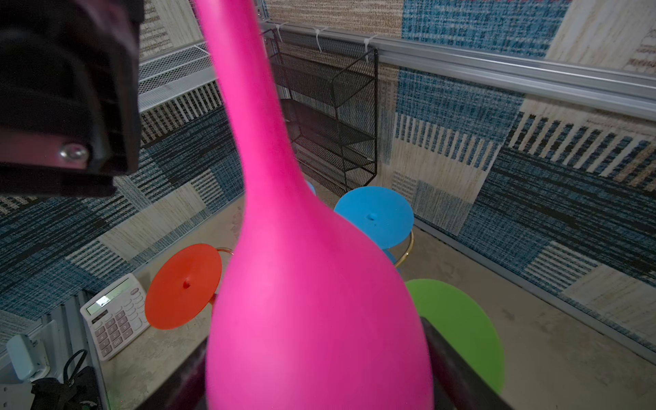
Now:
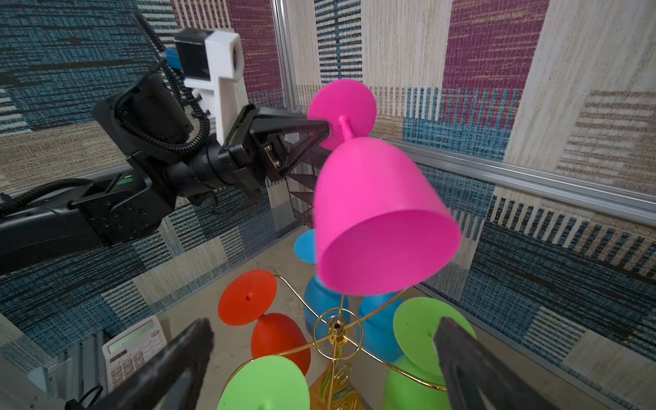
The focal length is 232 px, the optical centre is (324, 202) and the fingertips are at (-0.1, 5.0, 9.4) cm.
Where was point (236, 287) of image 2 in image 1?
[172, 270]
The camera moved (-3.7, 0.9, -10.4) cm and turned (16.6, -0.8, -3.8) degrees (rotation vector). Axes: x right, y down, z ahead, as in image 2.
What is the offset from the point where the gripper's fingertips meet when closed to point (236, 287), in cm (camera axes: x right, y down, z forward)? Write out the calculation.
Match in image 1: (172, 270)
Lens distortion: small
Corrected for the turn = (172, 270) rotated by (-16.6, 0.8, 3.8) degrees = (150, 339)
Parallax in x = 150 - 236 = -86 px
Pixels from centre = 150 - 324 = -174 px
Depth = (focal length · move right - pixels from centre · move ahead) / parallax = (232 · (-3.7) - (-174) · (-10.4)) / (-86) = (-858.4 - 1809.6) / (-86) = -2668 / (-86) = 31.0 cm
Right of the camera ≈ -11.8 cm
Down from the camera ≈ 10.7 cm
Offset = (right, down, depth) - fingertips = (-11.8, 10.7, 31.0) - (-0.1, 5.0, 9.4) = (-11.7, 5.7, 21.6) cm
If I closed now, would that point be between the fingertips? no
